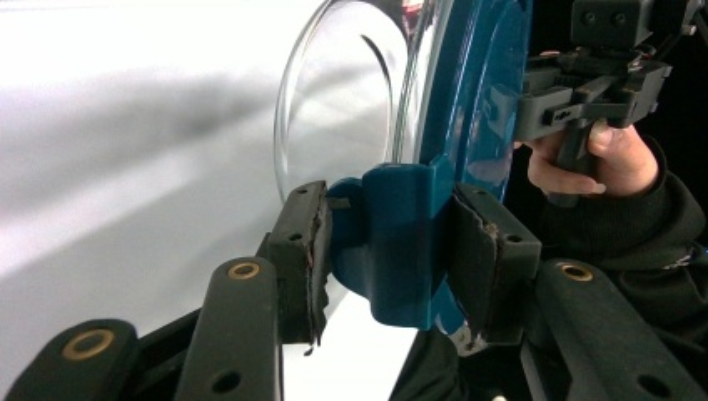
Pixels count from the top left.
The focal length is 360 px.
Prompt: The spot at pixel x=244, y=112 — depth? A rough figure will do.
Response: About 23 cm

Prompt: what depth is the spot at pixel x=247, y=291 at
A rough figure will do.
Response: About 6 cm

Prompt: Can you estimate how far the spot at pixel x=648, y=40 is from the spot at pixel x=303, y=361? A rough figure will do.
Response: About 30 cm

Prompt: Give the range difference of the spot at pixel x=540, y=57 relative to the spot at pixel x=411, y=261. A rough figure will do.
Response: About 17 cm

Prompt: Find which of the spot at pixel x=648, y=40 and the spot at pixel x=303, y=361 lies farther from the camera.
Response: The spot at pixel x=648, y=40

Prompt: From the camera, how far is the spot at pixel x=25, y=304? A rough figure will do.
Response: About 13 cm

